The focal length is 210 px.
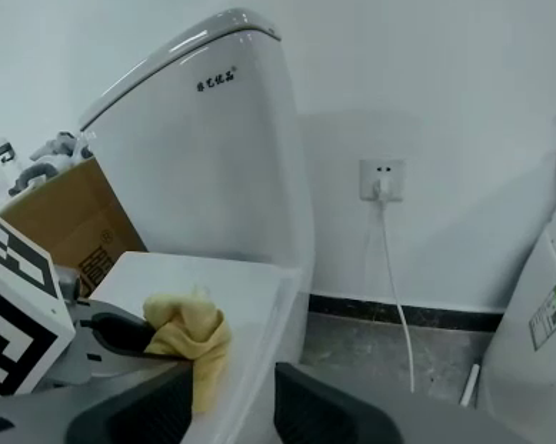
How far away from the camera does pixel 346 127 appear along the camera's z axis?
404 mm

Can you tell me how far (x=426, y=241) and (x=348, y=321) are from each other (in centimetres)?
34.9

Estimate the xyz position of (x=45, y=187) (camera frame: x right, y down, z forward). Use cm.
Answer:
(-47.2, -9.5, 29.2)

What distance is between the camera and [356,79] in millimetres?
356

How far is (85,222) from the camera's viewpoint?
1.249 ft

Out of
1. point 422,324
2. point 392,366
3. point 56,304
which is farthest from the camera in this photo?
point 422,324

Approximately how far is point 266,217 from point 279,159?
7.9cm

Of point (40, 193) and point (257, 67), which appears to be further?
point (40, 193)

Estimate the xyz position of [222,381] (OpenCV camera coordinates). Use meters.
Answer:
(-0.049, 0.154, 0.168)

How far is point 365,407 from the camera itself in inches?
2.24

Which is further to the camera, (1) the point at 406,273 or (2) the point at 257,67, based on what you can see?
(1) the point at 406,273

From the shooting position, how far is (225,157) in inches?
10.20

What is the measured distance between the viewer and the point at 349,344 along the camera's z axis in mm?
585

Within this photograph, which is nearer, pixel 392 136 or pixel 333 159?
pixel 392 136

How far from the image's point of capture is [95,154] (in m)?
0.32

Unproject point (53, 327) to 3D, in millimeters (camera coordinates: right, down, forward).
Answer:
(-101, 46, 58)

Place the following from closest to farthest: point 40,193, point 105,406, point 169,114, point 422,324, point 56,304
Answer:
point 105,406, point 56,304, point 169,114, point 40,193, point 422,324

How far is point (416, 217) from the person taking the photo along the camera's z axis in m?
0.45

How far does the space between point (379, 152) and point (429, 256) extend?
0.28 m

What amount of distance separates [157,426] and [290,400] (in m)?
0.06

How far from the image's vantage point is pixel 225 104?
8.82 inches

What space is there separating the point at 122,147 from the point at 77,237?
26.4 centimetres

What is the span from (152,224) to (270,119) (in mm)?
302
